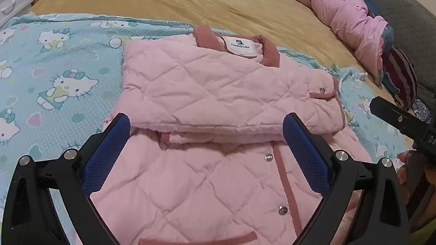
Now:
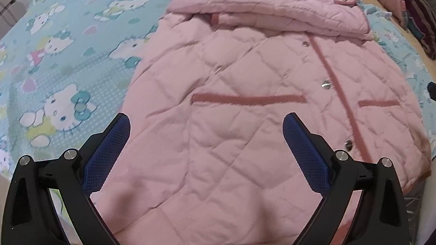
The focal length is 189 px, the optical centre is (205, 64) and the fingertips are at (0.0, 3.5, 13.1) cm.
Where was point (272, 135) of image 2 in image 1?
out of view
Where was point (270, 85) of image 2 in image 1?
[220, 226]
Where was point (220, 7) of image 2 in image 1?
[171, 128]
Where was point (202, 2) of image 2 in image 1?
[150, 121]
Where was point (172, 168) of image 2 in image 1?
out of view
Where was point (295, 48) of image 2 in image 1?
[255, 170]
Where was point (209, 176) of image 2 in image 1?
out of view
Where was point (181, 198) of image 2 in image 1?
out of view
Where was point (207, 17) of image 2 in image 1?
[157, 134]
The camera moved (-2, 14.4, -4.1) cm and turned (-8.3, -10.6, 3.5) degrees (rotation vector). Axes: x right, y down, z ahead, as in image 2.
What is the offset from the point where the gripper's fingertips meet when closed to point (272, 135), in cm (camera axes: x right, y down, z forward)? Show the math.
In image 1: out of view, so can't triangulate
Depth by eye ≈ 17.5 cm
Right of the camera ≈ 6.9 cm
Down from the camera ≈ 7.3 cm
From the fingertips = (right, down, depth) - fingertips = (6.9, 7.3, 17.5) - (0.0, 3.5, 13.1) = (6.9, 3.8, 4.4) cm
Between the fingers? no
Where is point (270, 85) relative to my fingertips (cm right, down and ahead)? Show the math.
In image 1: (220, 226)
Lens distortion: too large to triangulate
Depth by eye ≈ 22.4 cm
Right of the camera ≈ 8.1 cm
Down from the camera ≈ 2.6 cm
From the fingertips = (right, down, depth) - fingertips = (8.1, 2.6, 22.4) - (0.0, 3.5, 13.1) = (8.1, -0.9, 9.3) cm
Between the fingers? no
